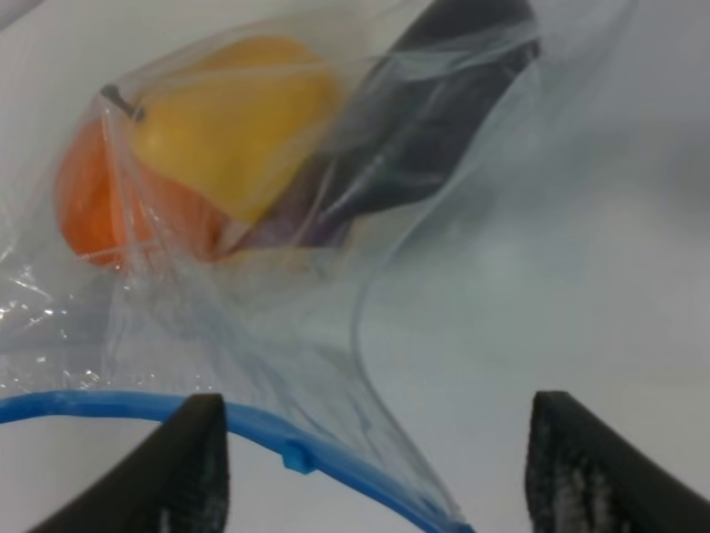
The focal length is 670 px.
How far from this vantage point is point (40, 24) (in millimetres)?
397

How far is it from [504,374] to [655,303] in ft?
0.138

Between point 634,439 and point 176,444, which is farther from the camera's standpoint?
point 634,439

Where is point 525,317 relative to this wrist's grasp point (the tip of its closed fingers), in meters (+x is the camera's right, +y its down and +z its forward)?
(0.042, -0.017, 0.059)

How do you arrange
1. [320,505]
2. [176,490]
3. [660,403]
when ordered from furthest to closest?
[320,505]
[660,403]
[176,490]

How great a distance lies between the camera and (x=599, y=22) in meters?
0.175

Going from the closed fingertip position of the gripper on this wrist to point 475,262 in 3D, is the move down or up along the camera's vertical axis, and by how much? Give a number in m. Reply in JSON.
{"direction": "up", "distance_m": 0.031}

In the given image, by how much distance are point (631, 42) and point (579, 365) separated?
82 millimetres

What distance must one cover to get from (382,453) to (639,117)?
0.115 meters

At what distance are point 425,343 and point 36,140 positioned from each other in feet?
0.934

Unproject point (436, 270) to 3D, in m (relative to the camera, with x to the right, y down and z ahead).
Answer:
(0.023, 0.001, 0.199)

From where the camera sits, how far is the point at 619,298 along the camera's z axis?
0.165m

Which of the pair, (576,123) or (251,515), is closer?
(576,123)

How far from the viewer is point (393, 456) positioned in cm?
19.7

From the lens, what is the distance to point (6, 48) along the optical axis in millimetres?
426

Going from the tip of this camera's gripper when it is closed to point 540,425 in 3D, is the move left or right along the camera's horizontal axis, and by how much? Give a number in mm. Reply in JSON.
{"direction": "right", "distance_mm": 28}

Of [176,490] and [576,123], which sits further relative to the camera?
[576,123]

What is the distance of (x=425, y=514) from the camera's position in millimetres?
189

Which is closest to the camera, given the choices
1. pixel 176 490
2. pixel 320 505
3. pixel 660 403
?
pixel 176 490

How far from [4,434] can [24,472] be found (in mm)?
31

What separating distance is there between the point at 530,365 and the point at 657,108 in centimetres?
7.1

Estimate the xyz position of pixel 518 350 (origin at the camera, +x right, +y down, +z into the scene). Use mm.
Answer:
(43, 22, 179)

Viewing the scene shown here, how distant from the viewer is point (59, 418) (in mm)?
322

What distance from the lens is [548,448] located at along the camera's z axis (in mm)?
108

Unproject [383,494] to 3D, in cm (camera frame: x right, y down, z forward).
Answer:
(0.8, 6.6, 19.9)

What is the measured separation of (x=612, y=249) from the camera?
16.8 centimetres

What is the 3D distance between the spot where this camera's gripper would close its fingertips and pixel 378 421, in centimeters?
8.4
